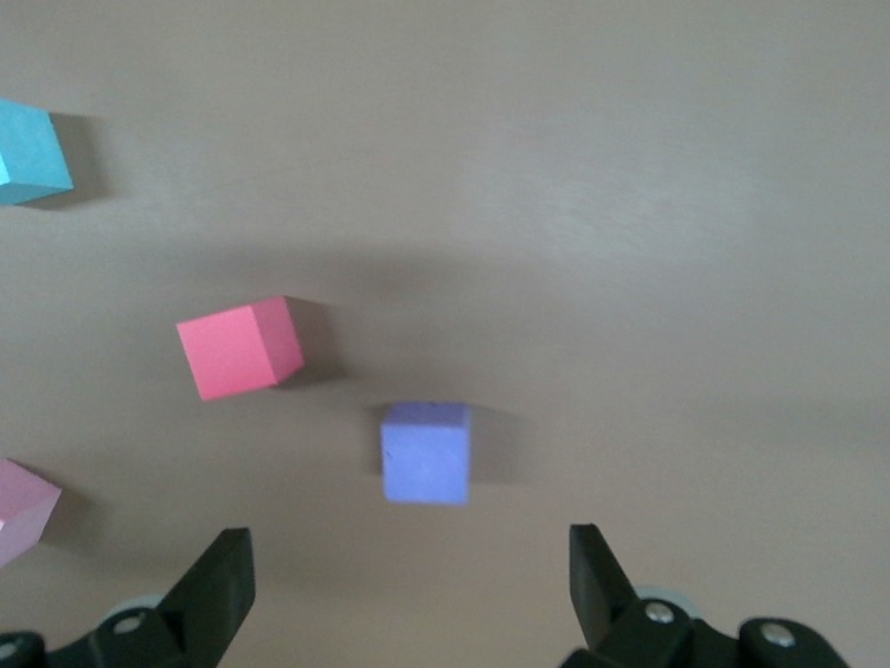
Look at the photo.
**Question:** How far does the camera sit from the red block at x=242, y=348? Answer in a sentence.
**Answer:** The depth of the red block at x=242, y=348 is 37.5 cm.

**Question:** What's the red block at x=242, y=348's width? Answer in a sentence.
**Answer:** Edge to edge, the red block at x=242, y=348 spans 8.0 cm.

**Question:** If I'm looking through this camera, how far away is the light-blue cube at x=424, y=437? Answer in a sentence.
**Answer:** From the look of it, the light-blue cube at x=424, y=437 is 37.9 cm from the camera.

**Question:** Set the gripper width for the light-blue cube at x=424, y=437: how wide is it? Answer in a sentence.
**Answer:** In reality, the light-blue cube at x=424, y=437 is 6.2 cm wide.

